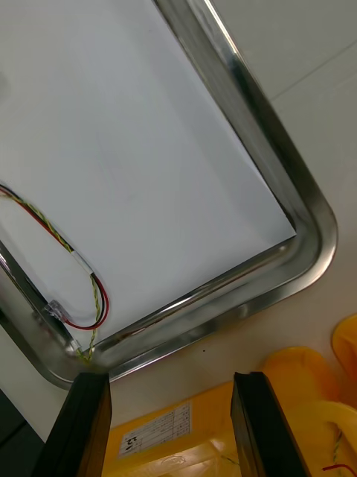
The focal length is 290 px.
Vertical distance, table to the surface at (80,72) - 0 mm.
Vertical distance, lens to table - 219 mm.
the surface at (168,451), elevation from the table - 63 mm.
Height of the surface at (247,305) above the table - 34 mm.
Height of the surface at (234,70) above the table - 30 mm.
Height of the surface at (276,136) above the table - 33 mm.
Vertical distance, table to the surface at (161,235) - 0 mm.
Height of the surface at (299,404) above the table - 67 mm.
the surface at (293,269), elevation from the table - 27 mm.
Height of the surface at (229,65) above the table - 29 mm.
